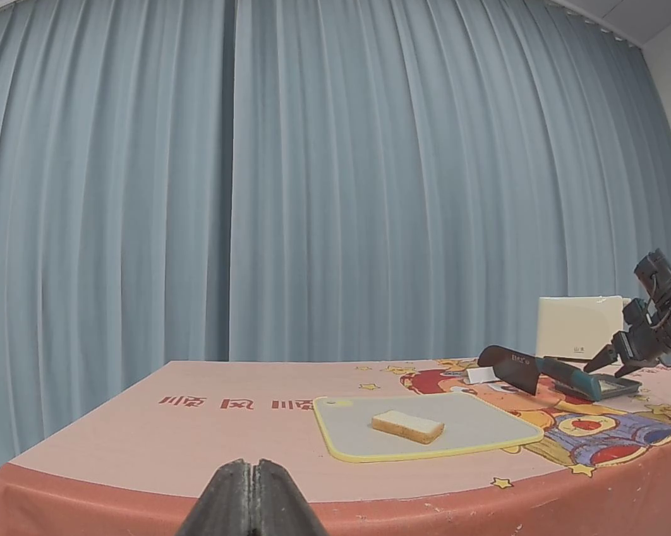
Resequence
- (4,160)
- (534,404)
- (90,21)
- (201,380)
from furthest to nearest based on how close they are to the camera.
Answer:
1. (90,21)
2. (4,160)
3. (201,380)
4. (534,404)

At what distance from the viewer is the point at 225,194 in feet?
4.161

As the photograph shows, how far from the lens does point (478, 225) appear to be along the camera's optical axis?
1.465 meters

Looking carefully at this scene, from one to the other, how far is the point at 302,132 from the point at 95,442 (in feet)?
4.458

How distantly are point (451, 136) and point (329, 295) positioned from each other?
91.7 cm

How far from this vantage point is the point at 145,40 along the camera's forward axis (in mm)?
1284

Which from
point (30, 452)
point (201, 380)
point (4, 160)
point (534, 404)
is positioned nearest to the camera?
point (30, 452)

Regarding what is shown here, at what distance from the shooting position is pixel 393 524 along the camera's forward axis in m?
0.201

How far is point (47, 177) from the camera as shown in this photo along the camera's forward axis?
1.097 m

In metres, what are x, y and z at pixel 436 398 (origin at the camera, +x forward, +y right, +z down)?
(0.500, 0.164, 0.197)

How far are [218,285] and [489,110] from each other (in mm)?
1505

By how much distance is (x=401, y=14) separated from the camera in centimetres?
154.7

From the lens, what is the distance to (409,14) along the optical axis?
1.566 m

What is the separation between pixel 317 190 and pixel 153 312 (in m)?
0.830

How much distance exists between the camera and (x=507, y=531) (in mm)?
214

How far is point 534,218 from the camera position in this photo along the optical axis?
153.8cm

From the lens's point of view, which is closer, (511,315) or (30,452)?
(30,452)

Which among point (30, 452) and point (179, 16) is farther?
point (179, 16)

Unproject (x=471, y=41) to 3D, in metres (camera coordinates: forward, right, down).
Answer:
(1.574, 0.772, -1.173)

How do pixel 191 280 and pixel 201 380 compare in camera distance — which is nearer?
pixel 201 380

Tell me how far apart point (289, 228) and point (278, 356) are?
1.636 ft

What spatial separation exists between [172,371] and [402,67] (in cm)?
162.5

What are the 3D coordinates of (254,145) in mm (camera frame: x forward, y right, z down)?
(1314, -314, -516)
